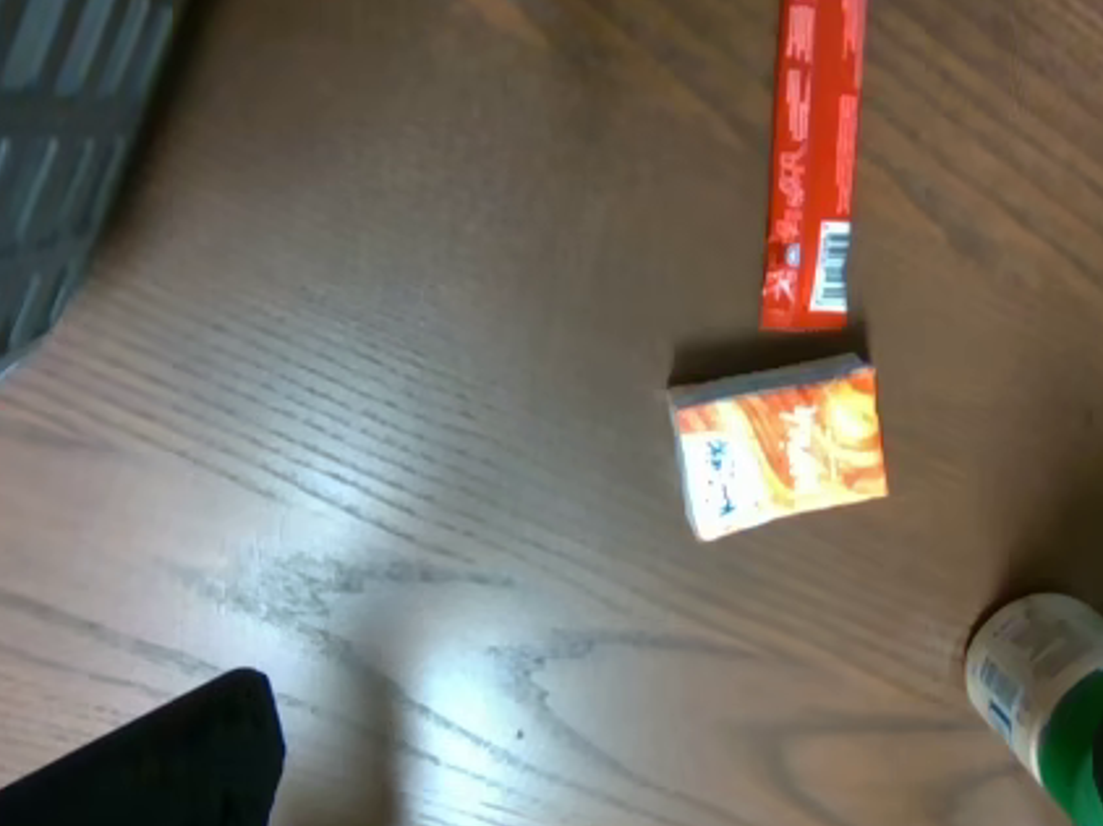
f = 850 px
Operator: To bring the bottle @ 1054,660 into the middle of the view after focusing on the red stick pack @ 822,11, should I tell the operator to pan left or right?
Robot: right
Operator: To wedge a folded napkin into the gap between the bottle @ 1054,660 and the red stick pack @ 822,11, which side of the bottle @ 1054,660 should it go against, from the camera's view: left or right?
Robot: left
